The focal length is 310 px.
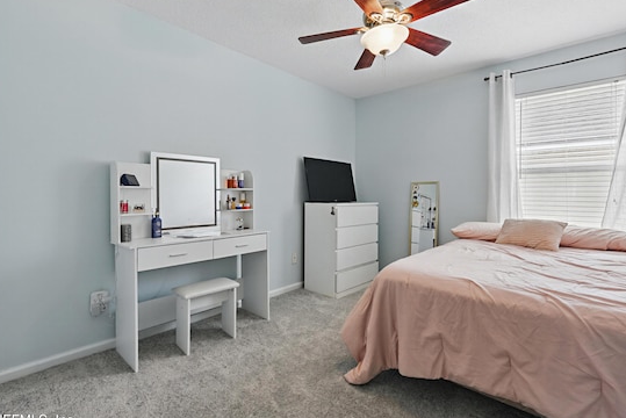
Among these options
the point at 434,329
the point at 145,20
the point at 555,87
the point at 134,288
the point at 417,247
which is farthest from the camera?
the point at 417,247

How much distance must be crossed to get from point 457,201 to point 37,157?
12.5 feet

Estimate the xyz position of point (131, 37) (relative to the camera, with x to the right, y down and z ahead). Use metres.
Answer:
(-1.37, -1.31, 2.35)

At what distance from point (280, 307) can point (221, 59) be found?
8.05 feet

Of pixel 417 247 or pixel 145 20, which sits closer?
pixel 145 20

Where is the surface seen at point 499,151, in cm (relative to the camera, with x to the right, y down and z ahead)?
(195, -60, 321)

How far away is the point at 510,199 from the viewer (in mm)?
3161

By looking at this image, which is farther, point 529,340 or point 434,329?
point 434,329

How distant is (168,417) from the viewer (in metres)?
1.65

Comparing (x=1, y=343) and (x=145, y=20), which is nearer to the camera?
(x=1, y=343)

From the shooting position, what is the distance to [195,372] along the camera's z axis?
80.8 inches

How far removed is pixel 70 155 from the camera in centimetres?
212

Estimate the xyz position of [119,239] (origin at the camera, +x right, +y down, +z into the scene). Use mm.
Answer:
(-1353, 209, 2233)

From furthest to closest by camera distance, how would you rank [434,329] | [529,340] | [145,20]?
[145,20]
[434,329]
[529,340]

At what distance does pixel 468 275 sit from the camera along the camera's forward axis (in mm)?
1737

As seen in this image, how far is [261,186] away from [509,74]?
9.24ft

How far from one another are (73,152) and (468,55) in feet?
11.5

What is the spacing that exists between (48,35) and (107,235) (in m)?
1.36

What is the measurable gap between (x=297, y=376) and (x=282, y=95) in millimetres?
2773

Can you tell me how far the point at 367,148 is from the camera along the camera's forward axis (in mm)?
4433

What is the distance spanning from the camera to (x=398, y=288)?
1.82 m

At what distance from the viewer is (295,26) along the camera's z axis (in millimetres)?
2507

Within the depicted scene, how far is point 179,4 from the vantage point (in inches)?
88.4
